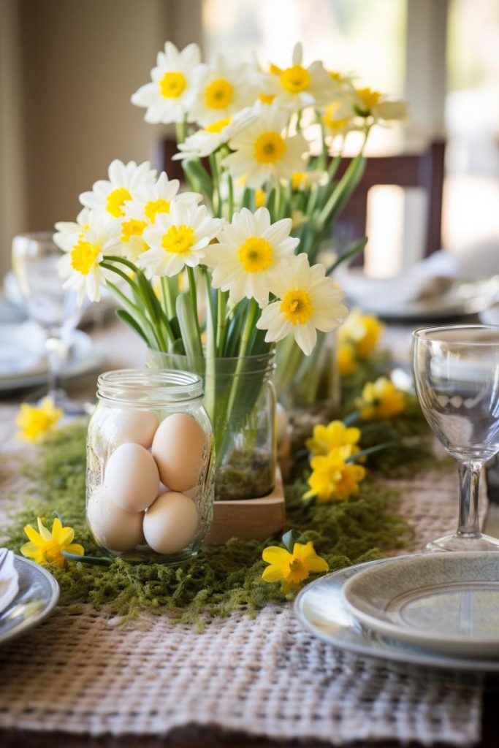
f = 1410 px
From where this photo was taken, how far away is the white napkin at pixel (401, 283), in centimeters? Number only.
185.0
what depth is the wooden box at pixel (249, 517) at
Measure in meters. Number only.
1.017
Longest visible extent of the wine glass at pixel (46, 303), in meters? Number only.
0.180
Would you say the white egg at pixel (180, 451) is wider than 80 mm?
No.
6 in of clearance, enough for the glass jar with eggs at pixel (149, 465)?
Yes.
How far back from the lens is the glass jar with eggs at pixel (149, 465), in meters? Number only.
0.927
